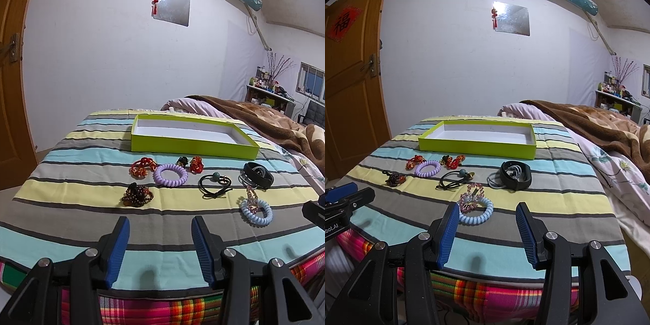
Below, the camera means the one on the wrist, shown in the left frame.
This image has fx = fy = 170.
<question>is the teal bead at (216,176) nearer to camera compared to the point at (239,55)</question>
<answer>yes</answer>
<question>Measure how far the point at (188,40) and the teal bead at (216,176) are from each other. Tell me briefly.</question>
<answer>Around 1.674 m, point to point.</answer>
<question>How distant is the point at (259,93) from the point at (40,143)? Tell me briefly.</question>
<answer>Approximately 2.917 m.</answer>
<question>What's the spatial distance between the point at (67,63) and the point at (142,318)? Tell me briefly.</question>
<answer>My estimate is 1.418 m.</answer>
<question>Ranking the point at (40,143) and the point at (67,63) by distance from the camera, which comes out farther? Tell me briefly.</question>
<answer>The point at (40,143) lies farther out.</answer>
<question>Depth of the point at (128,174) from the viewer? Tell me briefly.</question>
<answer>I'd say 0.257 m.</answer>
